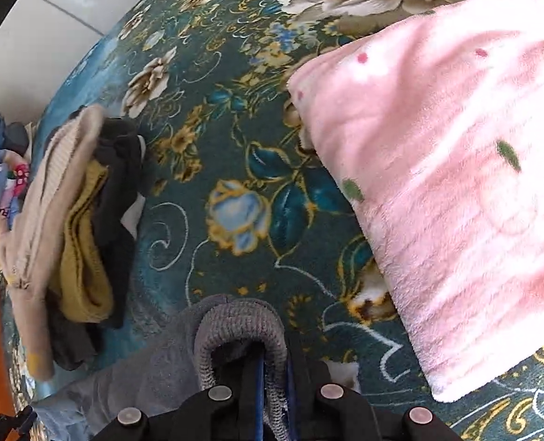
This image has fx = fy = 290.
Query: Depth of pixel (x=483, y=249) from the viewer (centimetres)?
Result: 11.0 centimetres
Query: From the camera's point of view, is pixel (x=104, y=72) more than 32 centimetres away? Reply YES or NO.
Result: YES
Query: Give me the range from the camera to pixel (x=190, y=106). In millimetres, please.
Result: 369 millimetres
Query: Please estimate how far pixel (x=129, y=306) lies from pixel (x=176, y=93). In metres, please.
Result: 0.319 metres
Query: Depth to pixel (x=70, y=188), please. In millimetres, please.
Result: 307 millimetres
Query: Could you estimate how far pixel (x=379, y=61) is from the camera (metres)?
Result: 0.159 metres
